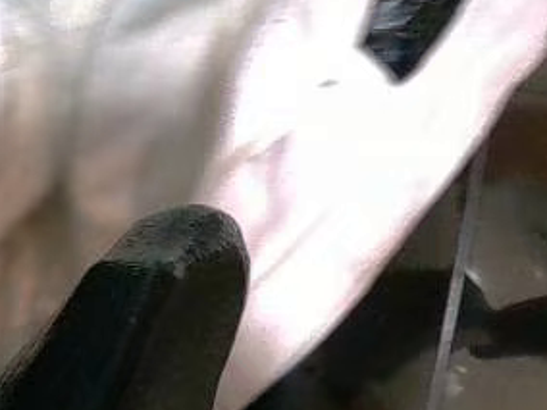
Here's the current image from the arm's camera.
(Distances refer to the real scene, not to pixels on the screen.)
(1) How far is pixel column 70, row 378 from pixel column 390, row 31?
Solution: 5 in
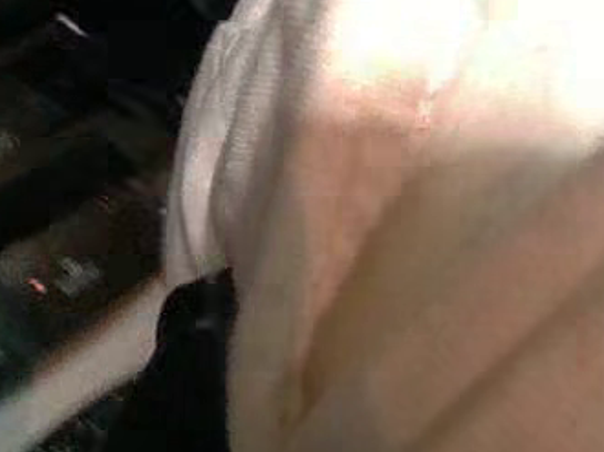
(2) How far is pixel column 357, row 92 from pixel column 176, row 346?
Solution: 1 in
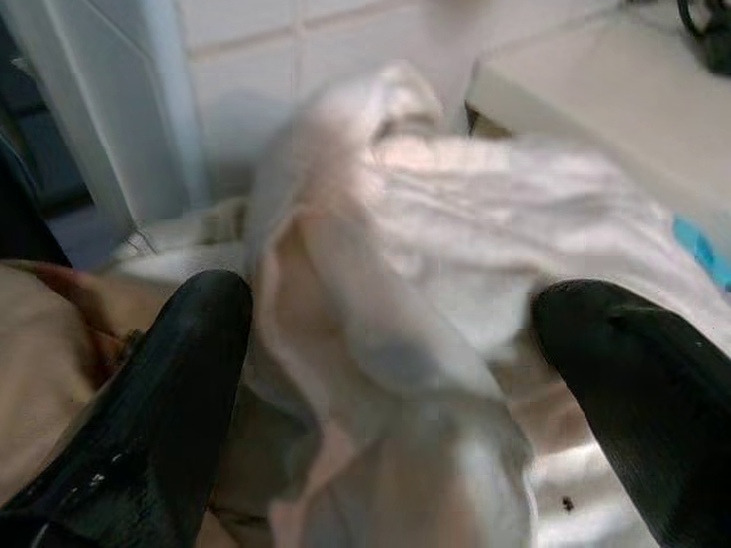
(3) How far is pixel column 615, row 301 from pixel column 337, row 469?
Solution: 2 in
